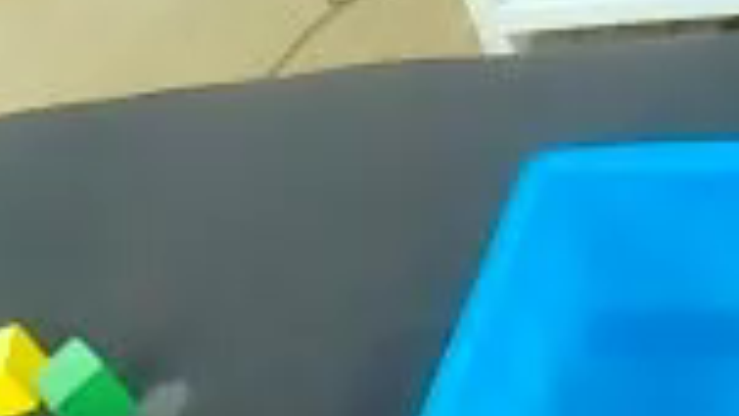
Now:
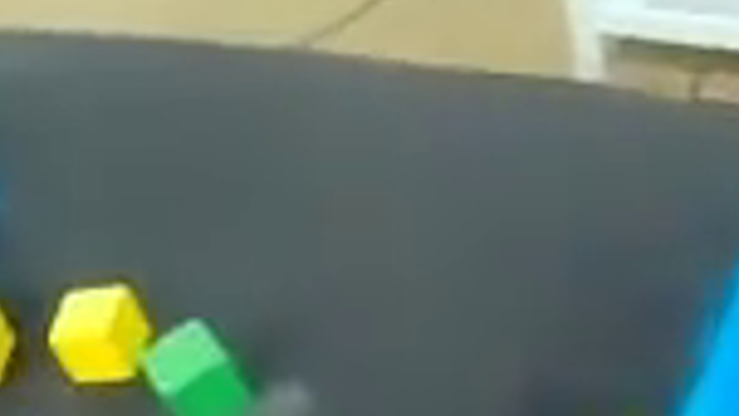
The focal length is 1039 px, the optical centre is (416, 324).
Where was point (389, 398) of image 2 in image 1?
[256, 374]
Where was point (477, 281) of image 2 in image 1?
[327, 254]
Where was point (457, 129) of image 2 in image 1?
[304, 126]
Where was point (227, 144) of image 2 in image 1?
[106, 186]
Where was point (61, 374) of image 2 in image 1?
out of view
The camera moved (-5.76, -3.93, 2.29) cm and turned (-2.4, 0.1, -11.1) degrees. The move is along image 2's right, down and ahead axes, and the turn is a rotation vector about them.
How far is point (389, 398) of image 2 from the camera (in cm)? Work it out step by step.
Same point in image 1: (256, 374)
Lens distortion: small
Without the rotation = (256, 374) rotated by (2.4, -0.1, 11.1) degrees = (252, 299)
Disparity in x = 252 − 389 = -137 px
Pixels from centre = 252 − 416 = -164 px
Depth = (focal length × move right − pixels from centre × move ahead) ÷ disparity = (1039 × (-5.76) − (-164) × 2.29) ÷ (-137) = (-5984.64 − (-375.56)) ÷ (-137) = -5609.08 ÷ (-137) = 40.9 cm
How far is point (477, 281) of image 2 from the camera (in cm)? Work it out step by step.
Same point in image 1: (327, 254)
Lens distortion: small
Without the rotation = (327, 254) rotated by (2.4, -0.1, 11.1) degrees = (344, 194)
Disparity in x = 344 − 477 = -133 px
Pixels from centre = 344 − 416 = -72 px
Depth = (focal length × move right − pixels from centre × move ahead) ÷ disparity = (1039 × (-5.76) − (-72) × 2.29) ÷ (-133) = (-5984.64 − (-164.88)) ÷ (-133) = -5819.76 ÷ (-133) = 43.8 cm
